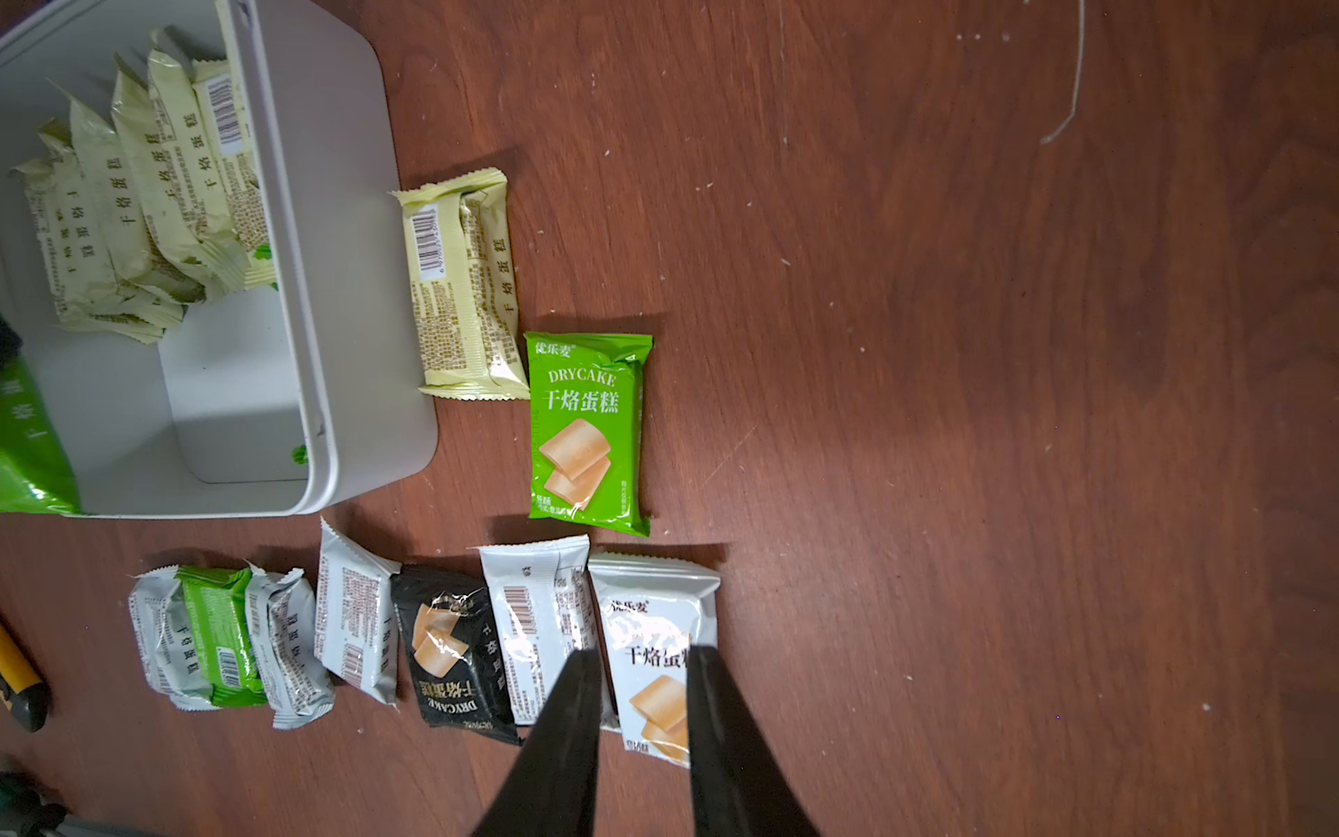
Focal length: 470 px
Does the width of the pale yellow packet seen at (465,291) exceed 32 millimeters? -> Yes
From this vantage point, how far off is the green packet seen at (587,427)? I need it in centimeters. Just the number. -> 17
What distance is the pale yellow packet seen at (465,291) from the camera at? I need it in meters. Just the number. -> 0.18
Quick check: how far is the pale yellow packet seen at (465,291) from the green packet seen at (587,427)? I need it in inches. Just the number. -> 3
